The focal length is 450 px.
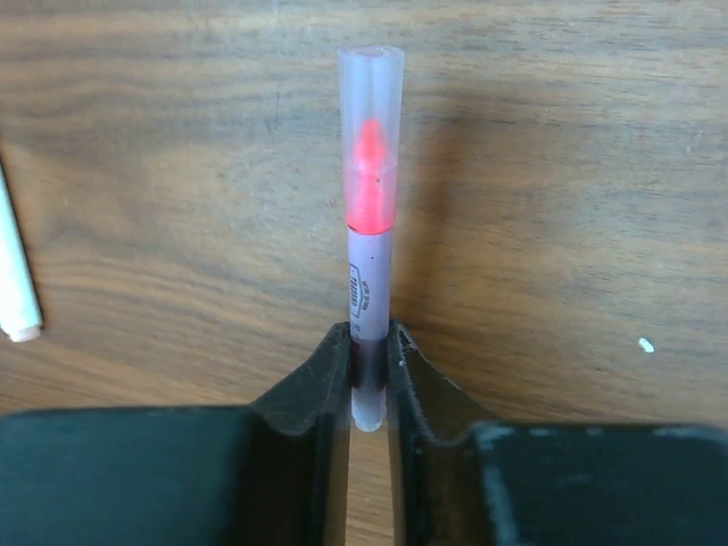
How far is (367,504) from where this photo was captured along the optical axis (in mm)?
183

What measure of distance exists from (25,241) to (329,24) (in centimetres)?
15.5

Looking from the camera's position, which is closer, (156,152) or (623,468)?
(623,468)

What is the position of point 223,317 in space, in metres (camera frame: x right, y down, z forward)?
(-0.057, 0.014, 0.170)

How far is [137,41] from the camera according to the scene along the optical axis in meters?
0.141

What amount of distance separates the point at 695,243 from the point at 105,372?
0.227m

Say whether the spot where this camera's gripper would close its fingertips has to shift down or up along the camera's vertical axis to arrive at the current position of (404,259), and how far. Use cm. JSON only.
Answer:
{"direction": "up", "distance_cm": 2.4}

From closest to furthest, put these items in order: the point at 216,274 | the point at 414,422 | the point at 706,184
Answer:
1. the point at 414,422
2. the point at 706,184
3. the point at 216,274

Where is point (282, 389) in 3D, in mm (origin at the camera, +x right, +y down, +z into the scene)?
(-18, 22, 90)

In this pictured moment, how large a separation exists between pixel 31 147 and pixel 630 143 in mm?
202

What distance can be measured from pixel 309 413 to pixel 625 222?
99mm

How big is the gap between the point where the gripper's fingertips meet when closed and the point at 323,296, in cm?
2.1

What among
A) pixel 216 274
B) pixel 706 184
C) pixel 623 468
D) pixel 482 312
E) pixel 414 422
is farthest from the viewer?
pixel 216 274

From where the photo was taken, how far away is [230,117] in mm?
141

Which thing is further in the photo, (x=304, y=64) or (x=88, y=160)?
(x=88, y=160)

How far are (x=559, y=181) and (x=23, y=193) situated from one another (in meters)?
0.197

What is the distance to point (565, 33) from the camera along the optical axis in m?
0.110

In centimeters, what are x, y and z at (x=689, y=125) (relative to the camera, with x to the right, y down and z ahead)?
(7.9, -3.8, 11.0)

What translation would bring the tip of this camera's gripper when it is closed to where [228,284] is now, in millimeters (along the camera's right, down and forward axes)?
(-52, -16, 14)

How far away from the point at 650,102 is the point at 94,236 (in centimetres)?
19.0

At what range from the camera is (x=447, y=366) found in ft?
0.496

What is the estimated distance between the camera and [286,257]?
0.153 m

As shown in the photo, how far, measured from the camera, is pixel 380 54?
8.6 centimetres

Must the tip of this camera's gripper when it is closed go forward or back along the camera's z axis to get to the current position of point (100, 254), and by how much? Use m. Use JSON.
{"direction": "forward", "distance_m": 0.025}

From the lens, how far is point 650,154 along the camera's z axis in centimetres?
11.4

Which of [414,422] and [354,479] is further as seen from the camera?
[354,479]

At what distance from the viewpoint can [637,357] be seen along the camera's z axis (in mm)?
133
